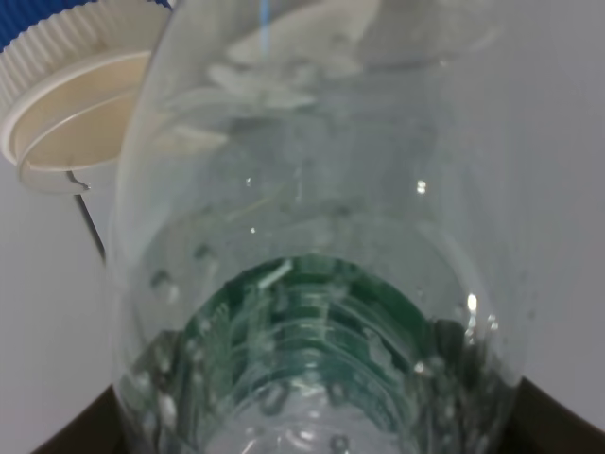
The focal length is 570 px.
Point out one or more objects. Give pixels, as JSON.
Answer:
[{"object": "bottle", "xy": [311, 284]}]

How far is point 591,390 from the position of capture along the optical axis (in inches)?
13.50

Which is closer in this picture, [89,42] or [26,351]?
[89,42]

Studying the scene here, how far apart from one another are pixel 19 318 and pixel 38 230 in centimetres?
5.7

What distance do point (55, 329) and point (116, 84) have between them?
0.223 m

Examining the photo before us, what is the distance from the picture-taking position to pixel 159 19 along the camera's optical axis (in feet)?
0.711

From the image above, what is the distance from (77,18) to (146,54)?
25mm

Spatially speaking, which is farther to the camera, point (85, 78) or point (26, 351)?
point (26, 351)

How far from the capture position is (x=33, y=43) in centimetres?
18.9

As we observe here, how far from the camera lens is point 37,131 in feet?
0.635

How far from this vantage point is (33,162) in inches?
8.09

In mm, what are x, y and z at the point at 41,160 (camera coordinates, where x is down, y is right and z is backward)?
(-25, -94, -209)

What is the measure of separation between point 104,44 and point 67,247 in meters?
0.212

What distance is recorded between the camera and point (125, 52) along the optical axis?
0.641ft

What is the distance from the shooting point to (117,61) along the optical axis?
19.3cm

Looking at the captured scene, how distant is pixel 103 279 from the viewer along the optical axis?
371 mm

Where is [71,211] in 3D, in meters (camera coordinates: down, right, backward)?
(-0.012, -0.149, -0.375)
